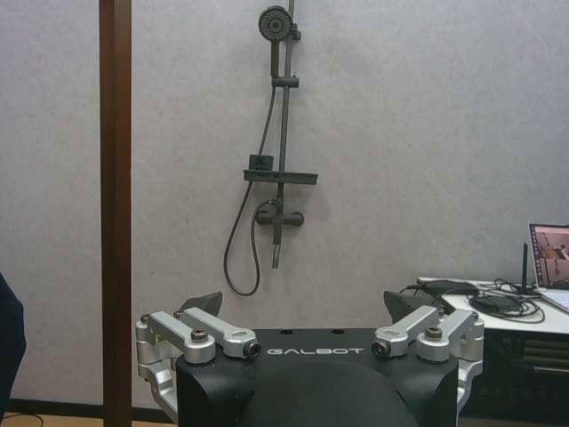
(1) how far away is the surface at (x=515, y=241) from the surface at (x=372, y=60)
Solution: About 3.0 ft
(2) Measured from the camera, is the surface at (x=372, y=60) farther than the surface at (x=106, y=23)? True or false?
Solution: True
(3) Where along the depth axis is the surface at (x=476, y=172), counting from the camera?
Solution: About 4.6 ft
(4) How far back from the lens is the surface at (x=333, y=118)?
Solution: About 4.6 ft
